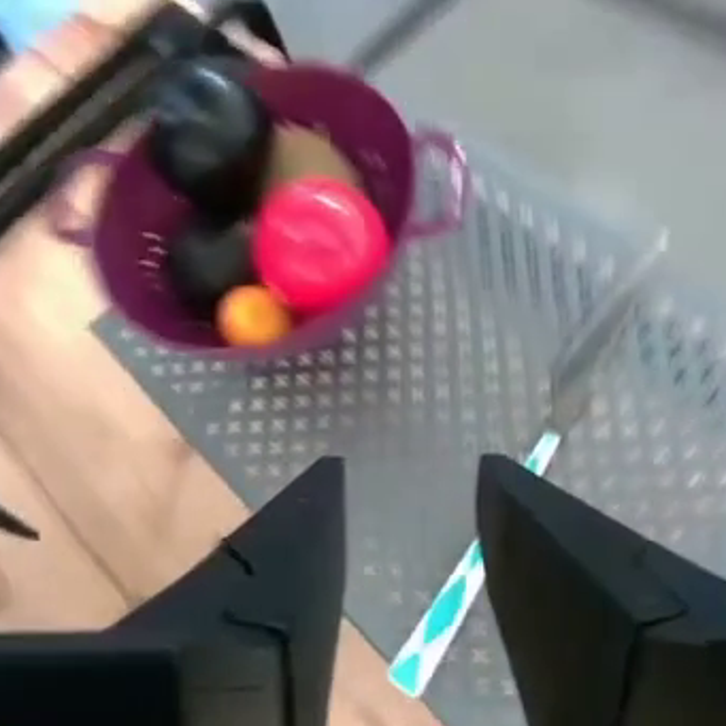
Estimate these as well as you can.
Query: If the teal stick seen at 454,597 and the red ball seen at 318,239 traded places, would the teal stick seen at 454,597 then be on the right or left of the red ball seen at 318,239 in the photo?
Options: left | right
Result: left
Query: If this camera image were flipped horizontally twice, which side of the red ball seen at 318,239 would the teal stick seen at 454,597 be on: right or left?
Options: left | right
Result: right
